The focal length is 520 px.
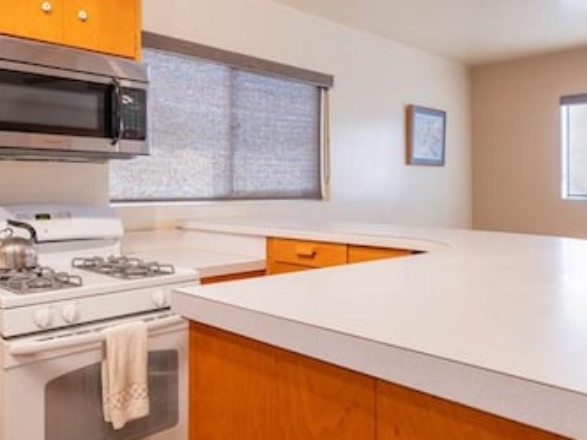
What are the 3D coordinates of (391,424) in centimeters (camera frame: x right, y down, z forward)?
(12, 26, 71)

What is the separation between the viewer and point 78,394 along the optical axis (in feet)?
4.92

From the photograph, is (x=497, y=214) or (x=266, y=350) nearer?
(x=266, y=350)

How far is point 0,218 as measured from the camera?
180 cm

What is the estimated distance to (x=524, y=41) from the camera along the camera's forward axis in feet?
14.8

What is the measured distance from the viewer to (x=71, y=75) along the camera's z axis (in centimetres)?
181

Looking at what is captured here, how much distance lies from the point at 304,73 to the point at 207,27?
853 millimetres

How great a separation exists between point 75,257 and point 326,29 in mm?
2499

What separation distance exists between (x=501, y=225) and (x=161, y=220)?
3669mm

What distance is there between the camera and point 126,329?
1.57 meters

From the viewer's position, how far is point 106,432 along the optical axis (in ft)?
5.21

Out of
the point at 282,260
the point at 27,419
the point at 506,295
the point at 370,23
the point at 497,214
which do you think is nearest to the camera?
the point at 506,295

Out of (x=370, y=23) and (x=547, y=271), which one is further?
(x=370, y=23)

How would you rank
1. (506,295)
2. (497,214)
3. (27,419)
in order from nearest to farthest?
(506,295) → (27,419) → (497,214)

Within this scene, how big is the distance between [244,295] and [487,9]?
3.39 metres

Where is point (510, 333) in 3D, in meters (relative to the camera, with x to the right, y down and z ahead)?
(0.28, 0.15, 0.77)

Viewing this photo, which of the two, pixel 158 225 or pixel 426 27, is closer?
pixel 158 225

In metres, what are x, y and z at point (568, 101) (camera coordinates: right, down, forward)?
(2.22, -1.00, 4.87)

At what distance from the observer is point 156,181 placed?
2.64 metres

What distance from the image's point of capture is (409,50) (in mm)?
4539

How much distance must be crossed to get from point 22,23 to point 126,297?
105cm

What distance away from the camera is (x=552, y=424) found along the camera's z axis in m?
0.58

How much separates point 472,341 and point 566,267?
0.85 m
